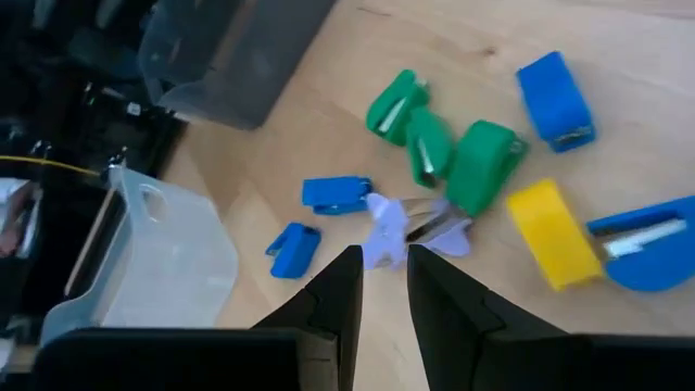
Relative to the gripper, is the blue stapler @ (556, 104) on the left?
Nope

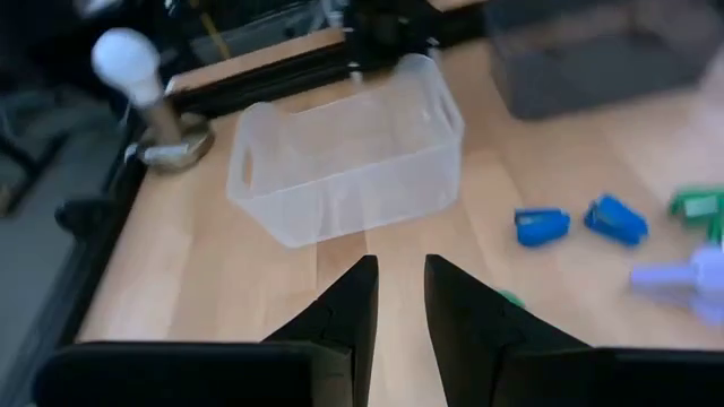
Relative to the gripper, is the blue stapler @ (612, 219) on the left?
Nope

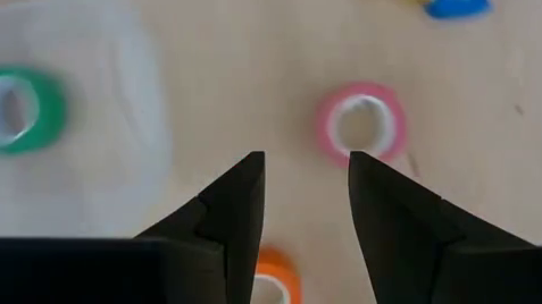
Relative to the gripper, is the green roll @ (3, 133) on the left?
Yep

